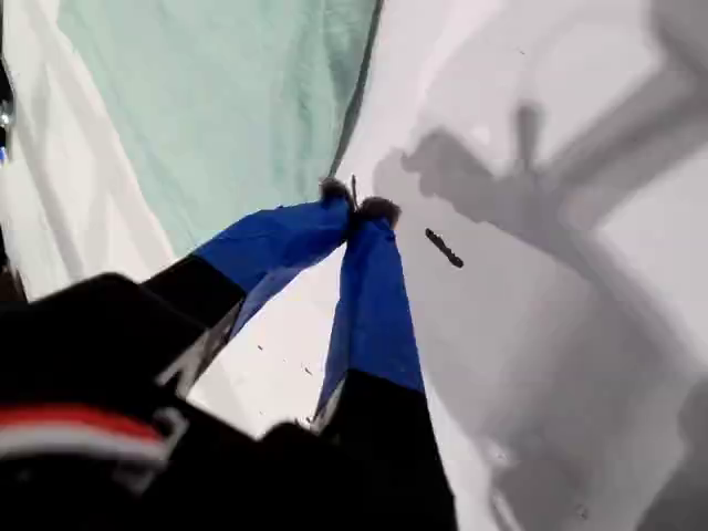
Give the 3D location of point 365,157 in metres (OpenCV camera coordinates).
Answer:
(0.005, -0.037, 0.186)

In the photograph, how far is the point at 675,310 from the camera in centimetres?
12.5

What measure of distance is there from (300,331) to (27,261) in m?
0.435

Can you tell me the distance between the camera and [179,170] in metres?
0.278

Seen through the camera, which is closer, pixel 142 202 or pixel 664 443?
pixel 664 443

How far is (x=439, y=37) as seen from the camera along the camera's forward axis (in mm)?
157

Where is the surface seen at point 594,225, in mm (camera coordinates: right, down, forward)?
(60, -10, 135)

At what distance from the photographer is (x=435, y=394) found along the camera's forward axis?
0.600 ft

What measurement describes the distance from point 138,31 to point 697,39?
0.260 m

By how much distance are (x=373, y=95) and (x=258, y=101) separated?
0.065 metres

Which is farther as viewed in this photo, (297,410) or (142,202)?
(142,202)

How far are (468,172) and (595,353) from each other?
0.060m

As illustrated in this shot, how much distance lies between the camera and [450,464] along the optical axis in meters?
0.183

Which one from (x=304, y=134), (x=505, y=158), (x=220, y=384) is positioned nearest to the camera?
(x=505, y=158)

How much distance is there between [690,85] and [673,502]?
9.8 centimetres

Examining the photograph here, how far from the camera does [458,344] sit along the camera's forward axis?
0.172m

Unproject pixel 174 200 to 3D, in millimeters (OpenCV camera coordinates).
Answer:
(-93, -34, 287)

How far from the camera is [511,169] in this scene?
0.486 ft

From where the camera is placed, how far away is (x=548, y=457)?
156 mm

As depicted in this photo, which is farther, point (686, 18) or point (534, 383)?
point (534, 383)

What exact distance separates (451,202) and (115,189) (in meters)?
0.262

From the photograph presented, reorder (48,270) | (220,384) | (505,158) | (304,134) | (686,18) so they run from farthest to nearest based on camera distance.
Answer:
(48,270) → (220,384) → (304,134) → (505,158) → (686,18)

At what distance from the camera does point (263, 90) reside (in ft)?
0.721
